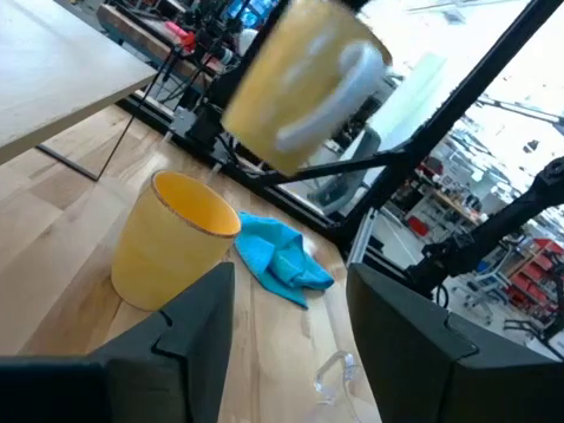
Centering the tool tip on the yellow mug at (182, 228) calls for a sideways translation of 2.8 in to the left.
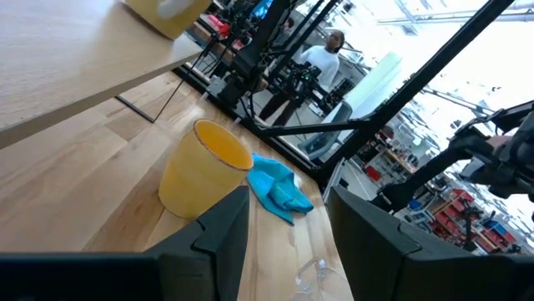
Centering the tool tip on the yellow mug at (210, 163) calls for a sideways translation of 2.9 in to the left.
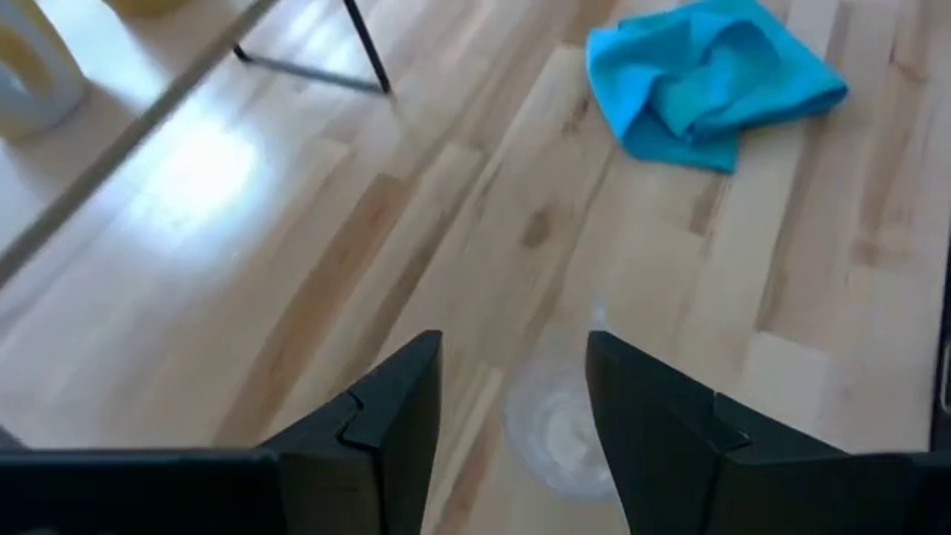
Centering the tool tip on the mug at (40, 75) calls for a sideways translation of 10.2 in to the left.
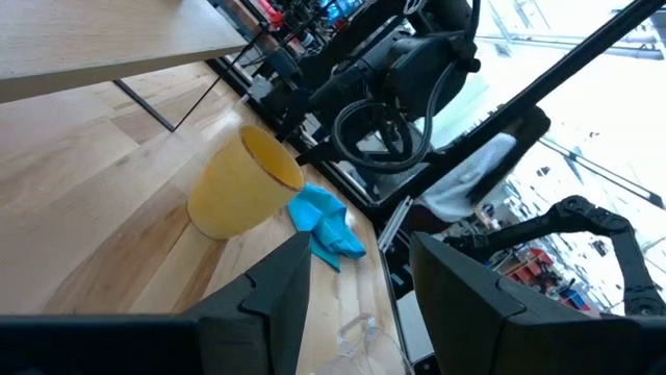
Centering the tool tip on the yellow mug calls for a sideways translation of 3.3 in to the left.
